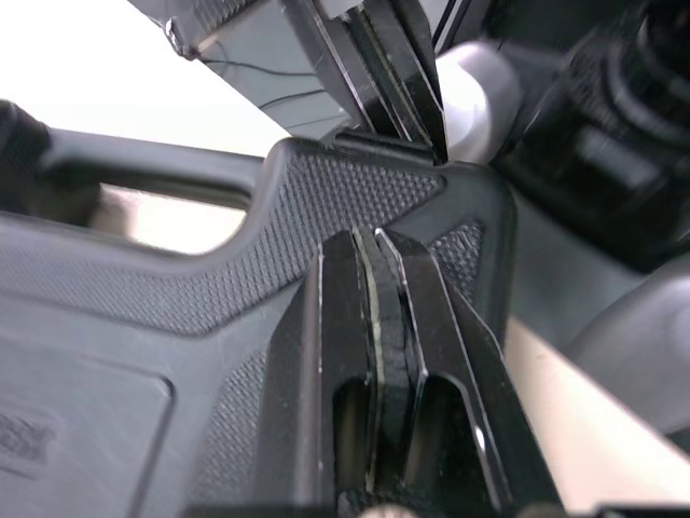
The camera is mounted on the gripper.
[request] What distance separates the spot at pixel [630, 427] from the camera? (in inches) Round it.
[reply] 5 in.
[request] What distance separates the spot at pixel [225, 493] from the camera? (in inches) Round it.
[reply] 3 in.
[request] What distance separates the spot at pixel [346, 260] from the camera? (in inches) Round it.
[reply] 3 in.
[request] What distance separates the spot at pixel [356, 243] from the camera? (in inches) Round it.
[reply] 3 in.
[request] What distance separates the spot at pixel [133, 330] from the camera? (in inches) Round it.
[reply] 4 in.
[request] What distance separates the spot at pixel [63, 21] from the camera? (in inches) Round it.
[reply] 12 in.
